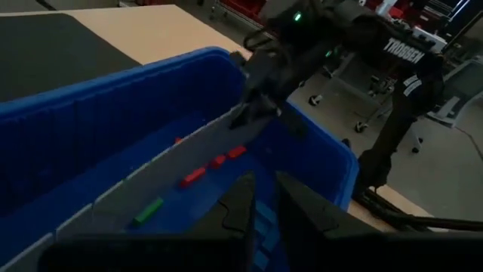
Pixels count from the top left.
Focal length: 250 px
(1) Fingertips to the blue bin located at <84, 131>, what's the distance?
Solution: 386 mm.
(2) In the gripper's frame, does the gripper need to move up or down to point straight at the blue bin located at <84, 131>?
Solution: Down.
